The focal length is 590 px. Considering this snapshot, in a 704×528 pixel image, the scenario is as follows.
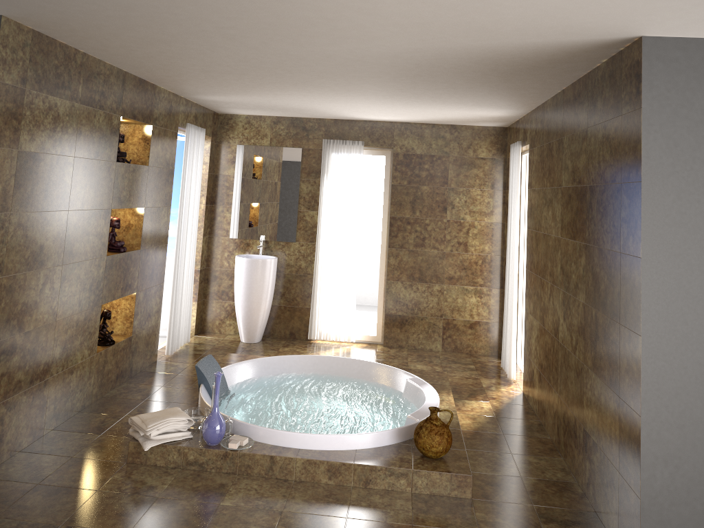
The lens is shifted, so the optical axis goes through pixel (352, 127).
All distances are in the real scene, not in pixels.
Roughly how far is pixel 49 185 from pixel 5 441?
1.48 meters

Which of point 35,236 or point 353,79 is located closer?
point 35,236

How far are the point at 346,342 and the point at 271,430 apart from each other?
301cm

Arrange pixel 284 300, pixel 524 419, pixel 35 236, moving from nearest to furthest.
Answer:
pixel 35 236 → pixel 524 419 → pixel 284 300

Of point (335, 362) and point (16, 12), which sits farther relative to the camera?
point (335, 362)

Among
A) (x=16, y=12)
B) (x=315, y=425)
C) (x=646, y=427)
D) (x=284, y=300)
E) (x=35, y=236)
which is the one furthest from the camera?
(x=284, y=300)

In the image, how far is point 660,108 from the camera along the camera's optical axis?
2868 millimetres

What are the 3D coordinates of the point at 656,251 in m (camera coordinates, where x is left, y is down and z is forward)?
(-1.43, 0.59, 2.79)

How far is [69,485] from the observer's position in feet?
10.5

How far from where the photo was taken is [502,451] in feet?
13.0

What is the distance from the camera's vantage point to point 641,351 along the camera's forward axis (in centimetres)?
275

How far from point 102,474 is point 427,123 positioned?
4.58 metres

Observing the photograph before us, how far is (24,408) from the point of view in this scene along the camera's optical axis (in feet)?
11.8

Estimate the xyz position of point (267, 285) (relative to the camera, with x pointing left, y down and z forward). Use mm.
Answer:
(909, 1696, 6364)

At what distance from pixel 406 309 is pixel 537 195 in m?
2.30

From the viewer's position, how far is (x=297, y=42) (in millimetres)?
3455

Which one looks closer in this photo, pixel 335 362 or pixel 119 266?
pixel 119 266

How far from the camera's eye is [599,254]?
339cm

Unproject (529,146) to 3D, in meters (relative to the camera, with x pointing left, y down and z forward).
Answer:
(-1.63, 0.18, 5.44)

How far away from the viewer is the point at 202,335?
6.58 metres

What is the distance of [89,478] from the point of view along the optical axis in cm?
329

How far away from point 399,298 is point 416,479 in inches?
127

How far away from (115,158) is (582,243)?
340 centimetres
